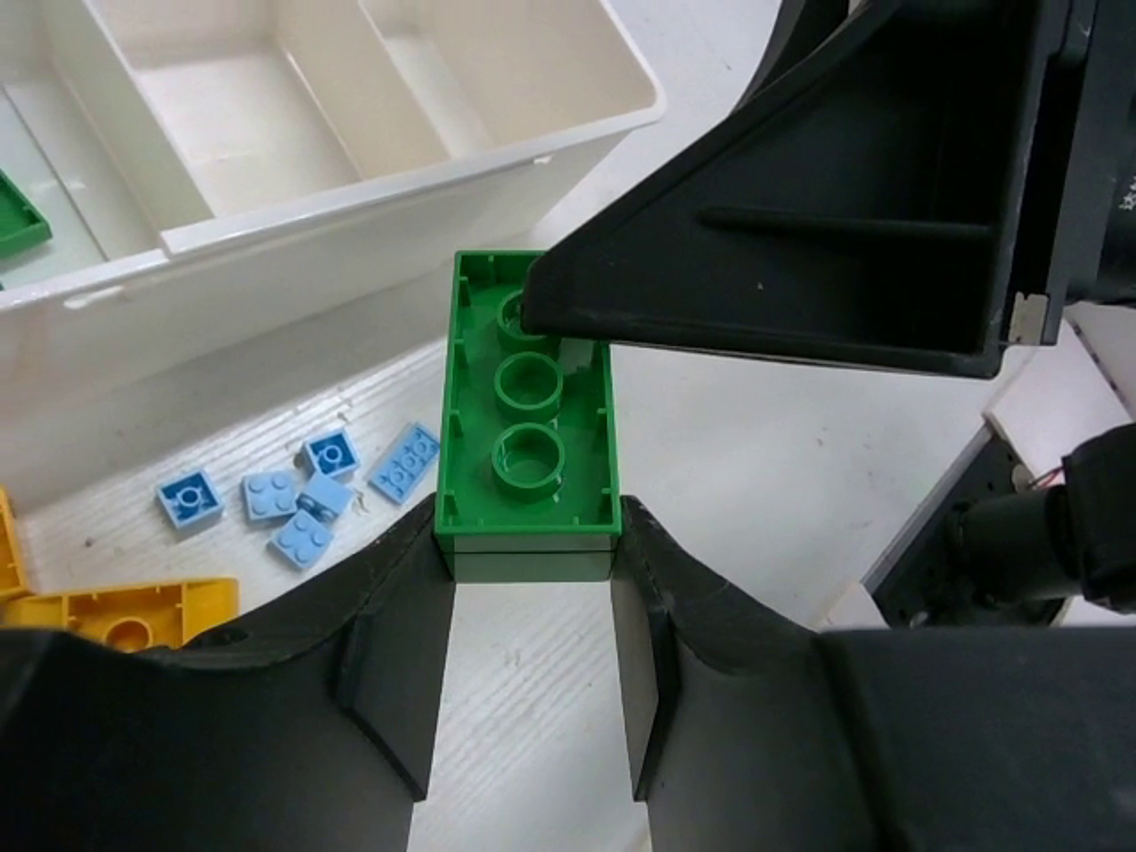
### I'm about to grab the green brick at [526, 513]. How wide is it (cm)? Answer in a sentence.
The width across the green brick at [526, 513] works out to 3 centimeters.

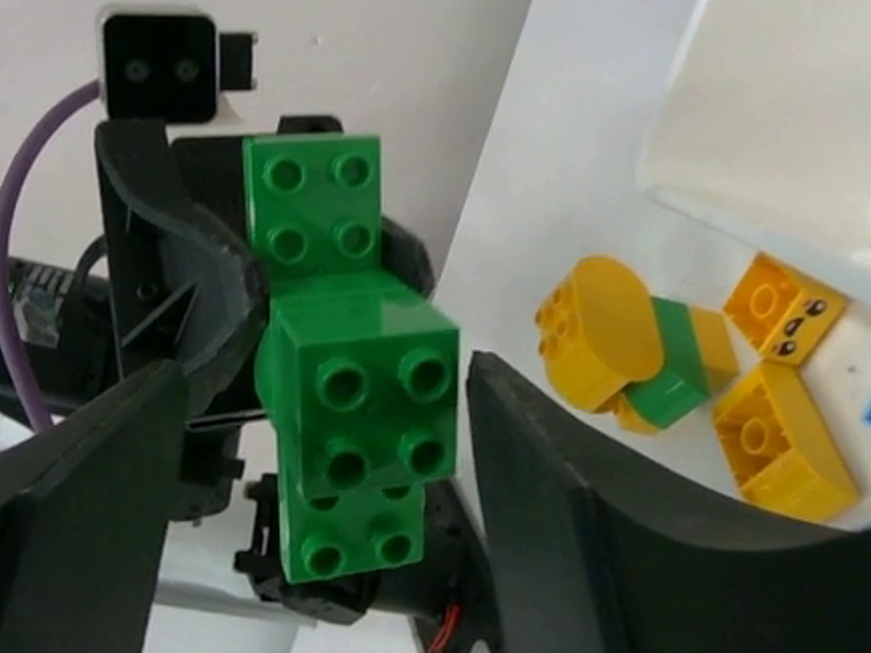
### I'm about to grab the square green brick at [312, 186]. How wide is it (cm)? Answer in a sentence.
The width across the square green brick at [312, 186] works out to 3 centimeters.

